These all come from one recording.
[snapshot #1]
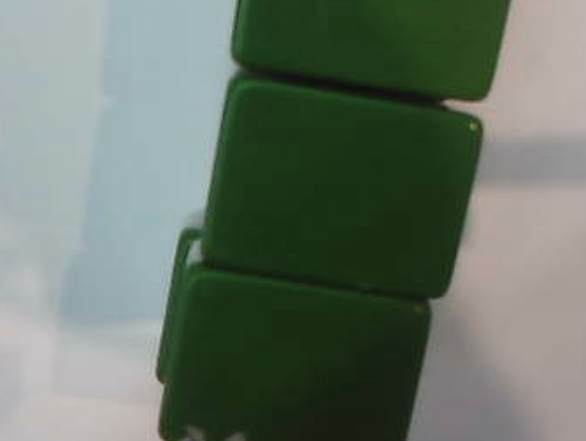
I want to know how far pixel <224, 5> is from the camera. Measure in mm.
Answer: 168
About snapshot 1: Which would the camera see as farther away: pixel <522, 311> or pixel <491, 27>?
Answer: pixel <522, 311>
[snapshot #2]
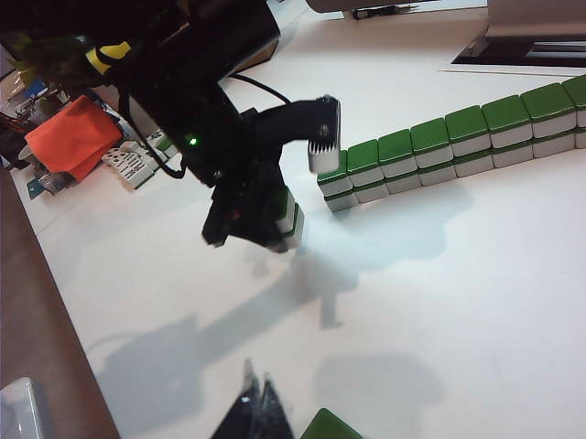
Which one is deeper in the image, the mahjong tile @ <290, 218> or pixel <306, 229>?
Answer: pixel <306, 229>
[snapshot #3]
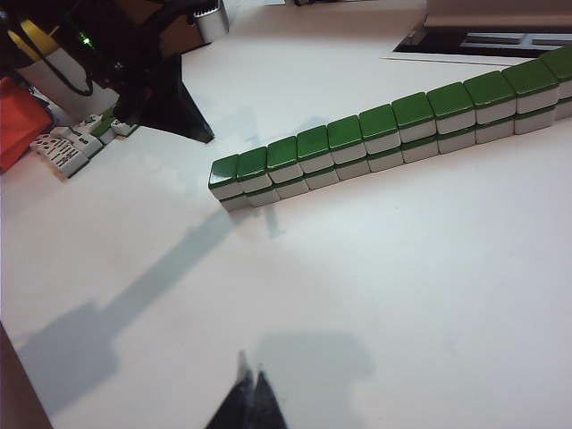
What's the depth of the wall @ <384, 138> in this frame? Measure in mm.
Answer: 379
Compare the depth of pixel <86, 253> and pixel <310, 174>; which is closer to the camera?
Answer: pixel <310, 174>
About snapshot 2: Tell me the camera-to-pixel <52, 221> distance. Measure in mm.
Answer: 794
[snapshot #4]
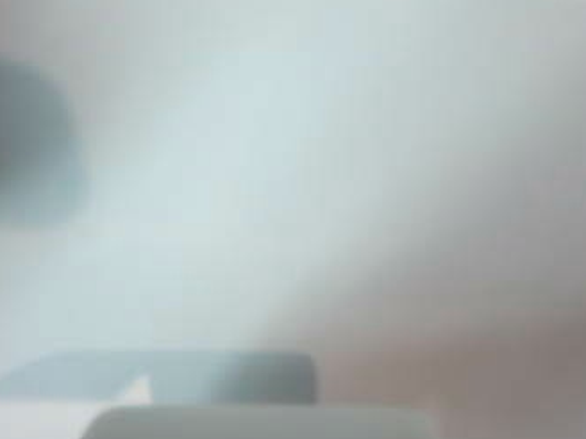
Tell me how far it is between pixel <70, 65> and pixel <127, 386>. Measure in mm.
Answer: 54
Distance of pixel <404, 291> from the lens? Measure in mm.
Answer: 129
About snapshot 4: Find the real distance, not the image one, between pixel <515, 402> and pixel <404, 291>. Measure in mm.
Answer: 28
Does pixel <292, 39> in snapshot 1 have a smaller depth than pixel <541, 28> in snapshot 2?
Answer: yes
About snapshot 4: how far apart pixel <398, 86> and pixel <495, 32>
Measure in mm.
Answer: 15
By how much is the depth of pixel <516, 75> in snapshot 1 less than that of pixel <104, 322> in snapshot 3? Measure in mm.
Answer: 238
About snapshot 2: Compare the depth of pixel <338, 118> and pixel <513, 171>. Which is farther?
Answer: pixel <513, 171>
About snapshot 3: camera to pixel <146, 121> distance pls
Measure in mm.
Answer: 374
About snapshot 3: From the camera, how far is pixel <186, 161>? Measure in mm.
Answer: 563
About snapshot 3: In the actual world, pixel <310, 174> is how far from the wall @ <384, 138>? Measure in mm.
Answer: 81
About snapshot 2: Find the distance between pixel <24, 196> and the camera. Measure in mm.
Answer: 974
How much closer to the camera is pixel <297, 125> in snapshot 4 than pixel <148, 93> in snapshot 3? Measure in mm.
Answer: 237
